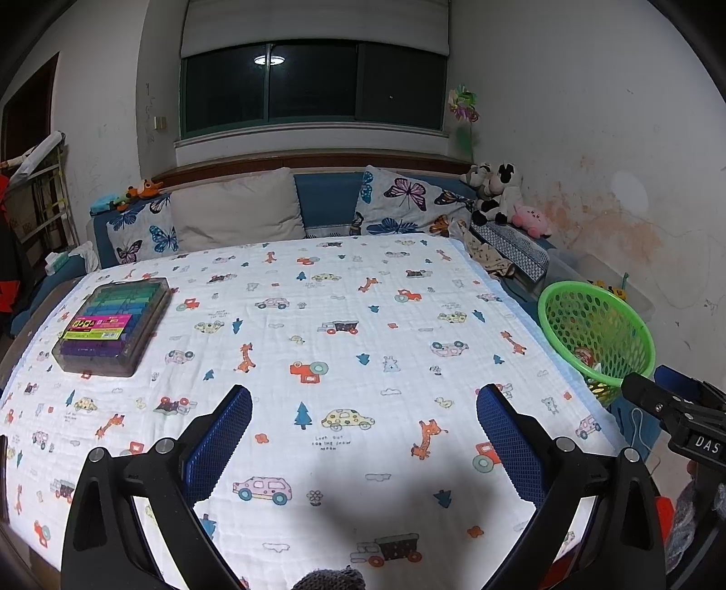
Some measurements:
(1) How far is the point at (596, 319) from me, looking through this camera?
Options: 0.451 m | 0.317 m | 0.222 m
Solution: 0.451 m
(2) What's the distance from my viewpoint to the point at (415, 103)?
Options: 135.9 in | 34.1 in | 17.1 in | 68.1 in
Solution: 68.1 in
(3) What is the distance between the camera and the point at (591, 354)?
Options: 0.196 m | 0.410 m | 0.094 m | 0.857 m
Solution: 0.410 m
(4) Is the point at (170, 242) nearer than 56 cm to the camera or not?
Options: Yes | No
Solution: No
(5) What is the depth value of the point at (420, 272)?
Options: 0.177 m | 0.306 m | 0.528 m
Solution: 0.528 m
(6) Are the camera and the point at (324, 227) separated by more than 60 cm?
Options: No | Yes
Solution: Yes
